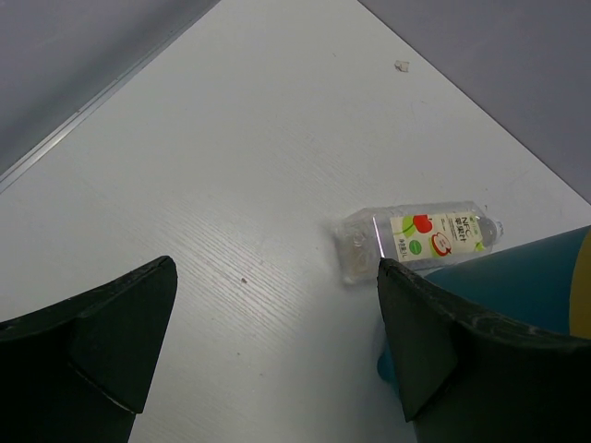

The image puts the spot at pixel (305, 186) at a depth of 470 mm.
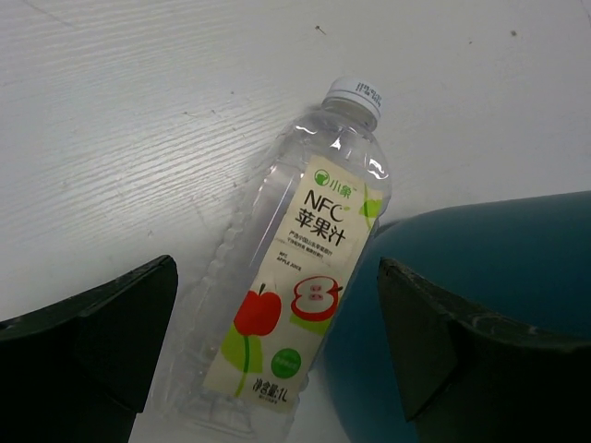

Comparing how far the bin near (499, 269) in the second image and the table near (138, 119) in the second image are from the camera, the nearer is the bin.
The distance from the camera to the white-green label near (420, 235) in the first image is 410 mm.
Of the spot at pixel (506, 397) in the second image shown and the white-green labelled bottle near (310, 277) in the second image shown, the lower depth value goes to the spot at pixel (506, 397) in the second image shown.
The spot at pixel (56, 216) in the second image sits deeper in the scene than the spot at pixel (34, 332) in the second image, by 155 mm.
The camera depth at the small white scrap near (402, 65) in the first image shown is 587 mm.
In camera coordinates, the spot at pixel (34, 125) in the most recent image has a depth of 221 mm.
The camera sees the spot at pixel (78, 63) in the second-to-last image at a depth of 394 mm.
